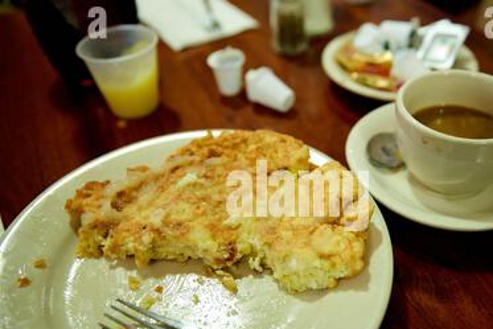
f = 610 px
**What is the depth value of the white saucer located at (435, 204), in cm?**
Depth: 40.4cm.

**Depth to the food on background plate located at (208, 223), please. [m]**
Around 0.377m.

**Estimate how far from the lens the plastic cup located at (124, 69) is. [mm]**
It's 476mm away.

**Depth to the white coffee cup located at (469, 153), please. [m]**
Around 0.363m.

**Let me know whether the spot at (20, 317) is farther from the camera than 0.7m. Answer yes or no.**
No.

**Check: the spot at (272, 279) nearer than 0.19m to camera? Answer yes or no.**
No.

